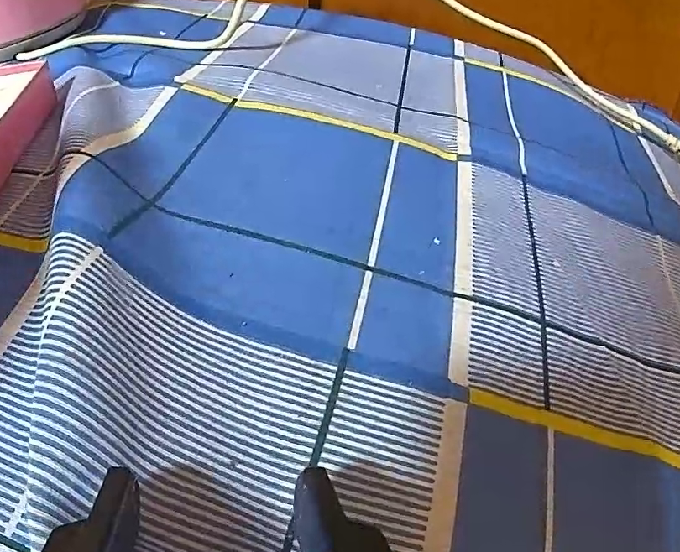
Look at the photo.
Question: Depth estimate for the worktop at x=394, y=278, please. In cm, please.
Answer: About 20.6 cm.

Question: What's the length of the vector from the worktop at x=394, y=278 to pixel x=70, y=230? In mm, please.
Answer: approx 124 mm

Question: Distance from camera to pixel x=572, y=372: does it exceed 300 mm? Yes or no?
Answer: No.

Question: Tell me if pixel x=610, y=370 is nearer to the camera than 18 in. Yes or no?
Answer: Yes.

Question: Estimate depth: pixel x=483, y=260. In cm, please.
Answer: Maybe 22.5 cm.

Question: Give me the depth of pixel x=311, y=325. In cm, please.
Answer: The camera is 18.1 cm from pixel x=311, y=325.

